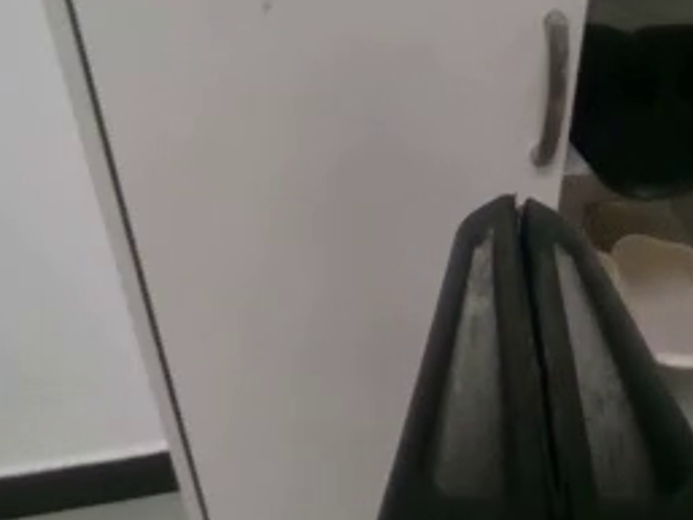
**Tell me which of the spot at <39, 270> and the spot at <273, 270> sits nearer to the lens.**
spot at <273, 270>

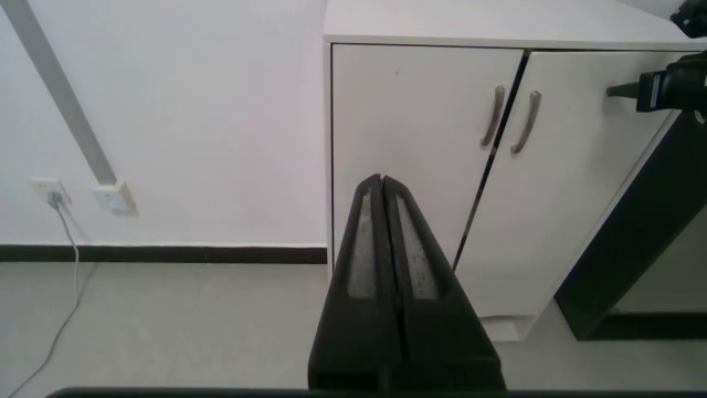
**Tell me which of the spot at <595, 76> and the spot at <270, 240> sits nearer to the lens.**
spot at <595, 76>

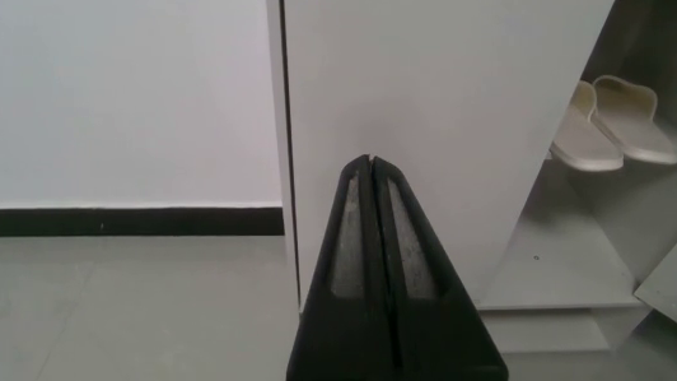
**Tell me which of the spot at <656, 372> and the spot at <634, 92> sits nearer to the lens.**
spot at <634, 92>

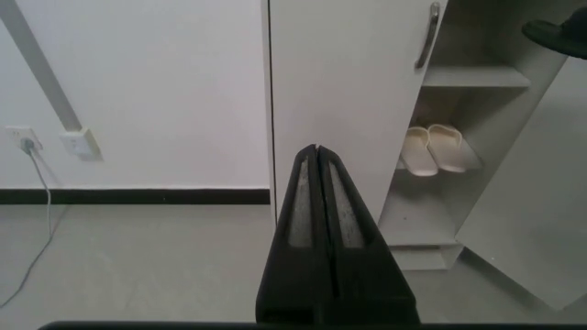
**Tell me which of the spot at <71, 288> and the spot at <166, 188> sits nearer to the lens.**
spot at <71, 288>

